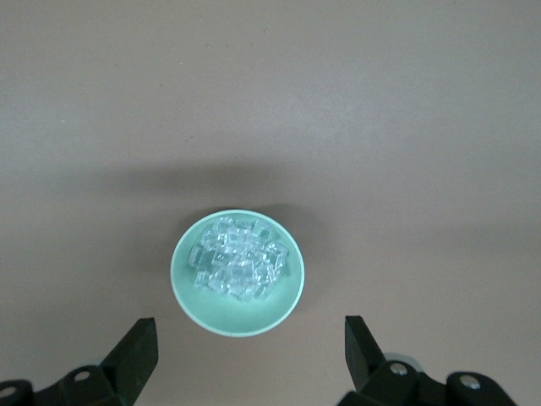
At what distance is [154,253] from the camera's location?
1.248 feet

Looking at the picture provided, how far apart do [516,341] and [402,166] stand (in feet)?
0.879

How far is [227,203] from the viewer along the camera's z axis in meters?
0.371

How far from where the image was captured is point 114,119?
35.3cm

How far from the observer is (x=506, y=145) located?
0.360 metres

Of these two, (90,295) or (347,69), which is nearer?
(347,69)

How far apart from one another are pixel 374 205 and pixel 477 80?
171 mm

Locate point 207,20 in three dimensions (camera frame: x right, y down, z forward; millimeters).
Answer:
(-67, -190, 336)

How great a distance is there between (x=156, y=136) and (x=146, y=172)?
42 mm

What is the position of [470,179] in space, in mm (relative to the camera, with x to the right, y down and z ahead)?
(224, -28, 367)

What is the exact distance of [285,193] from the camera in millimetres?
369

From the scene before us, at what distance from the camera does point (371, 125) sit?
356 mm

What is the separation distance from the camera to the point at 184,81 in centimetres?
34.6

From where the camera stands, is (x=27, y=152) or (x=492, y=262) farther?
(x=492, y=262)

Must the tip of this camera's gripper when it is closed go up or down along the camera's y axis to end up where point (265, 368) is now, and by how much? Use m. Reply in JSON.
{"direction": "down", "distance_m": 0.146}

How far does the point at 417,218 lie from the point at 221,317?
24.7 cm

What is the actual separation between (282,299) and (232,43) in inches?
10.85

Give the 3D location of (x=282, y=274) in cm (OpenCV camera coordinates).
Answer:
(1.1, 7.6, 35.6)

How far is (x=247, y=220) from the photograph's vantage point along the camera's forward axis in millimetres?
343

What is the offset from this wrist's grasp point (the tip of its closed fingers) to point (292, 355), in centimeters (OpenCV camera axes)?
(3.6, 12.8, 24.1)

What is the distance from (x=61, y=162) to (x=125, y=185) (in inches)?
2.93

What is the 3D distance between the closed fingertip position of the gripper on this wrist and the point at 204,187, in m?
0.228

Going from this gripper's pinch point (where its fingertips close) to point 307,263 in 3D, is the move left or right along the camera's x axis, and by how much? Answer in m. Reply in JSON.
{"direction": "right", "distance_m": 0.052}

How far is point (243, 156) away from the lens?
1.184 ft
